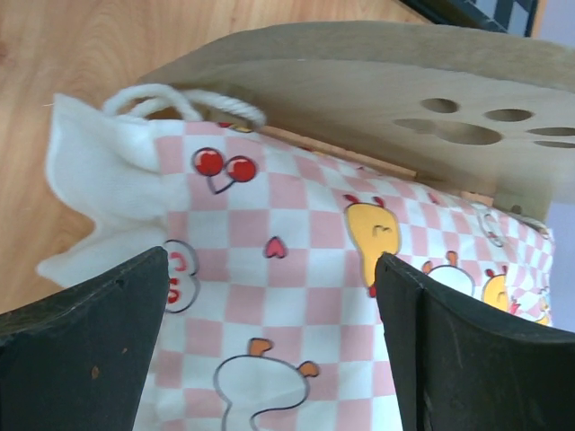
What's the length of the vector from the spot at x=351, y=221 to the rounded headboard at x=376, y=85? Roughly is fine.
I get 6 cm.
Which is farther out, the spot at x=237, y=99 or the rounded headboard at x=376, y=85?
I'd go with the spot at x=237, y=99.
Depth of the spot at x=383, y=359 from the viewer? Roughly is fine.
That's 17 cm.
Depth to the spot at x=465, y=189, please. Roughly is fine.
40 cm or so.
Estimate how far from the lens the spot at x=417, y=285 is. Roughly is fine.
Depth: 10 cm.
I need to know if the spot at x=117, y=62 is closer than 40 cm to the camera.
Yes.
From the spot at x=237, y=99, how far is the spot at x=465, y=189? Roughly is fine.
About 31 cm, straight-line.
